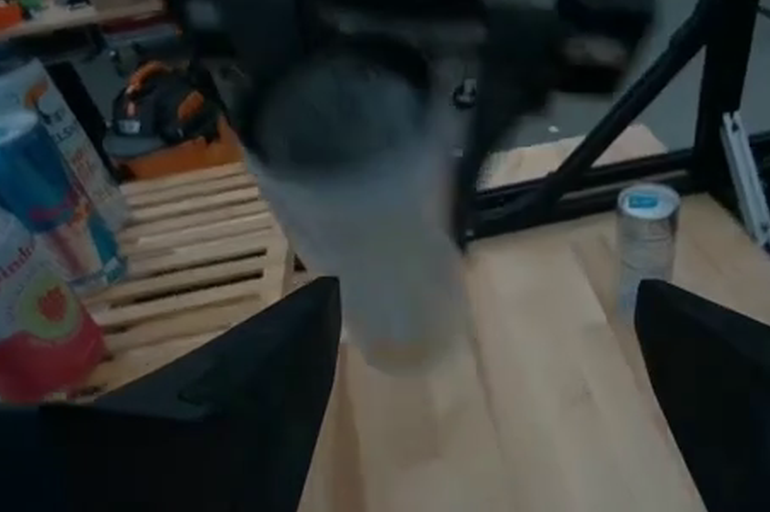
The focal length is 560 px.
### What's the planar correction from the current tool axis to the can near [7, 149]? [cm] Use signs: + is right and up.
(-29.5, -2.5)

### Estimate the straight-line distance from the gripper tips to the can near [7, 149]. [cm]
38.3

